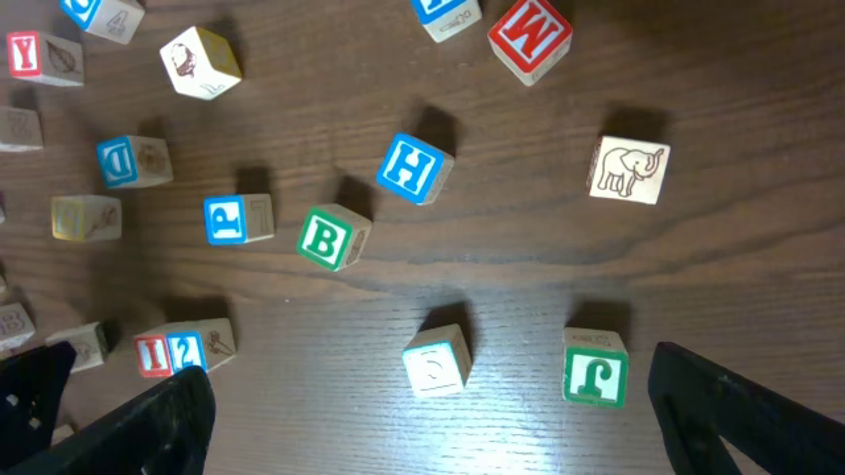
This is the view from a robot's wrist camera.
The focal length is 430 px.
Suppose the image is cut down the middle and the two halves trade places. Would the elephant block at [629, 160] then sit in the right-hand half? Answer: No
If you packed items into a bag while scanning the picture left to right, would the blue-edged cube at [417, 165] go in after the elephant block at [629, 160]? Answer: No
